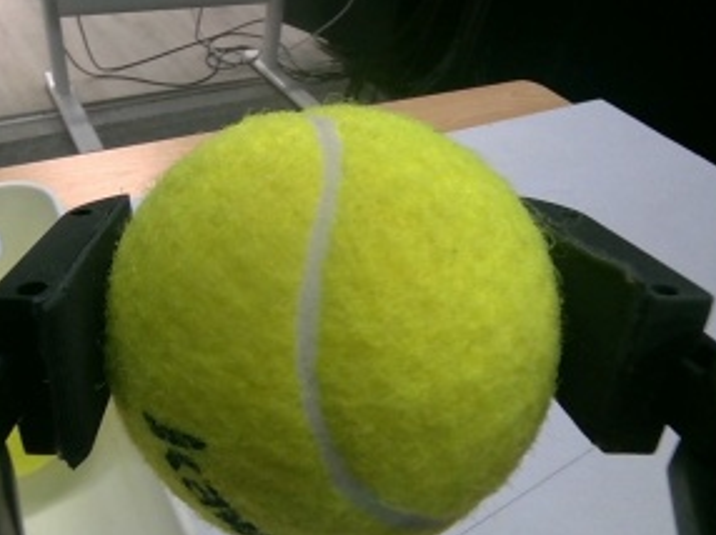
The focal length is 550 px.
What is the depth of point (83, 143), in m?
1.572
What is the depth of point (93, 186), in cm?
44.7
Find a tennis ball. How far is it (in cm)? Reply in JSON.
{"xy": [331, 303], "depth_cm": 6.3}
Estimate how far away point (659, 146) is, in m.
0.587
